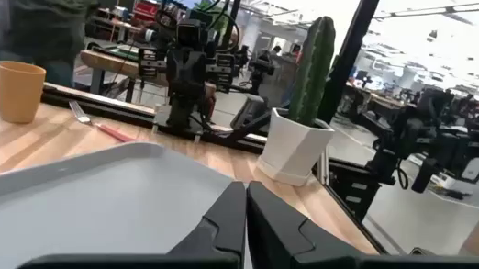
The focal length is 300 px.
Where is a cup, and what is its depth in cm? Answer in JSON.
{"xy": [19, 76], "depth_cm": 53.4}
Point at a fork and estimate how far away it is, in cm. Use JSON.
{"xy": [83, 118], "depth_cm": 67.4}
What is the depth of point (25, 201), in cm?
36.5
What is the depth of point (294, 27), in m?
4.474
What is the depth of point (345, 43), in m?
0.738
